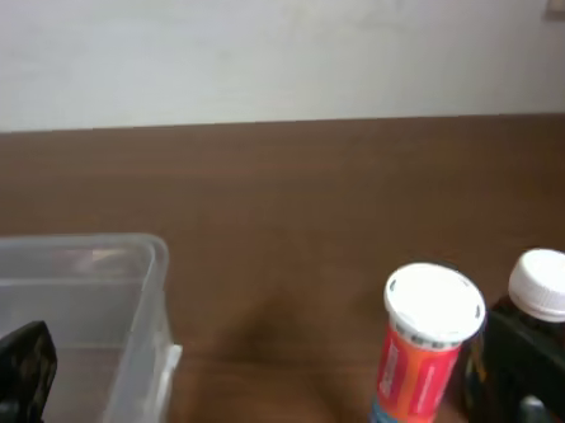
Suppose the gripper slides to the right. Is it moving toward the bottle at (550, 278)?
Yes
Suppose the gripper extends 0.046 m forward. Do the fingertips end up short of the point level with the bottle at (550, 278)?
Yes
